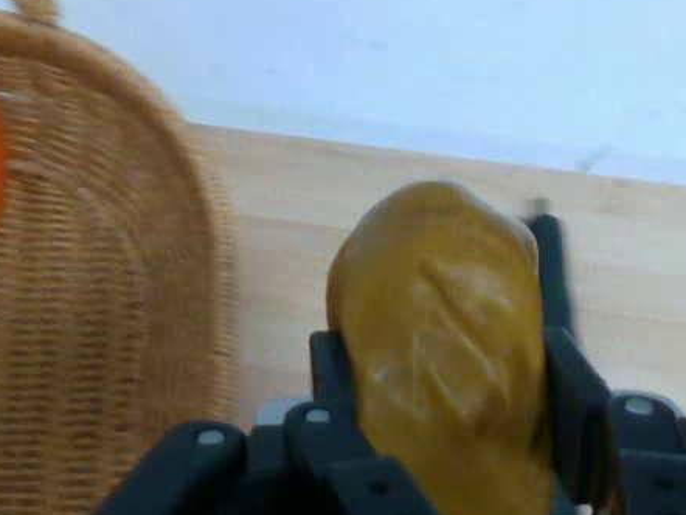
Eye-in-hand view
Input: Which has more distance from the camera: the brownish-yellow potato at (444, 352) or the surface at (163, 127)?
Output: The surface at (163, 127).
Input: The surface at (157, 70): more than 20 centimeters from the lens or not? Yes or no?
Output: Yes.
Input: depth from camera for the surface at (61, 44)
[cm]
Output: 39.5 centimeters.
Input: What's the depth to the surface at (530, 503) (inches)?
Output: 7.1 inches.
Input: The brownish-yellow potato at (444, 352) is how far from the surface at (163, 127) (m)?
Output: 0.243 meters.
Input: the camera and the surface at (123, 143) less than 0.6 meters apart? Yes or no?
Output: Yes.
